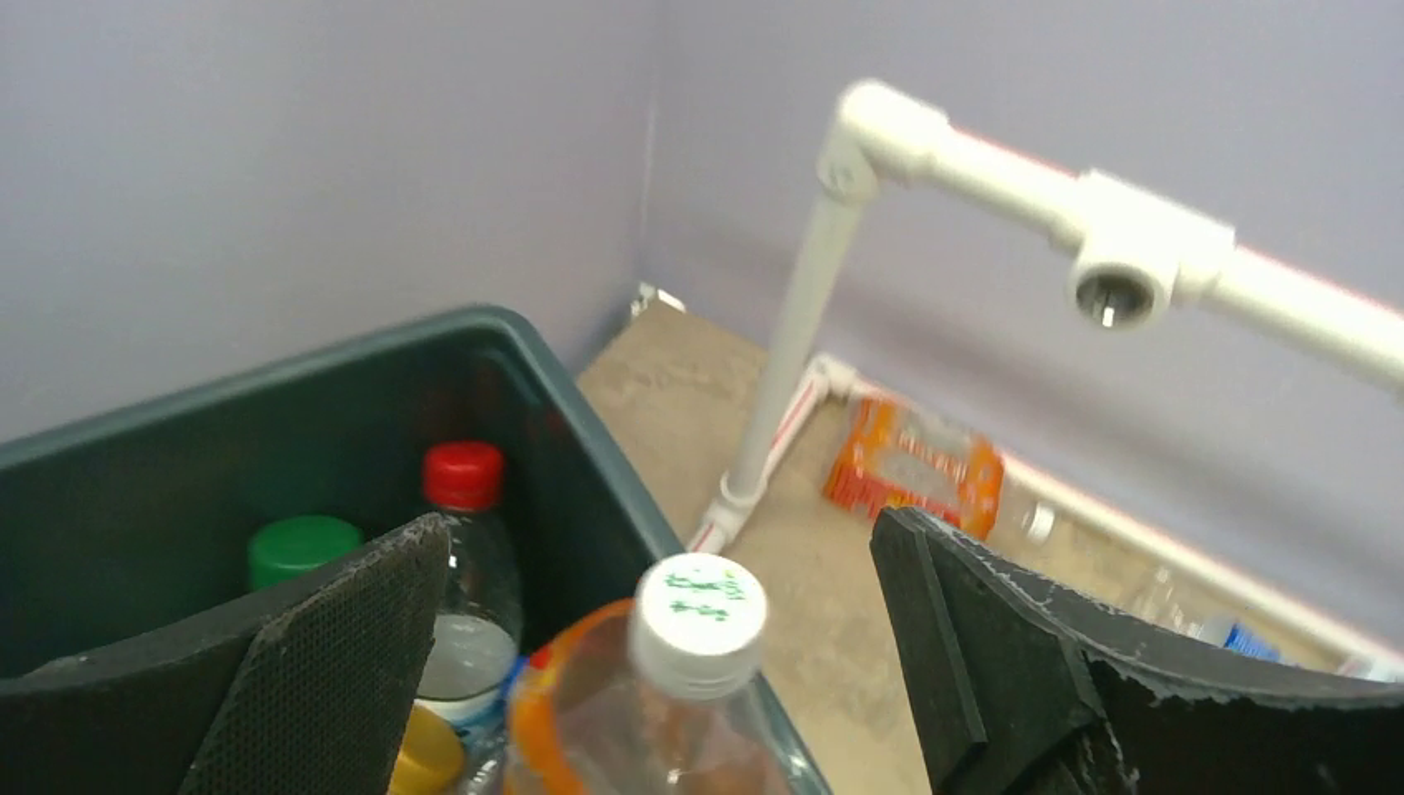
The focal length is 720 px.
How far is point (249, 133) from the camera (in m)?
0.326
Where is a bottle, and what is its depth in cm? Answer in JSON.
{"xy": [471, 663], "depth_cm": 31.2}
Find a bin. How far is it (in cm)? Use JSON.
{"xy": [143, 489], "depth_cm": 24.8}
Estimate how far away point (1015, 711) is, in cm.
8.9
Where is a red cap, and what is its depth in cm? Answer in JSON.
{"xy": [461, 462], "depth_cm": 30.1}
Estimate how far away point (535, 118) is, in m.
0.499
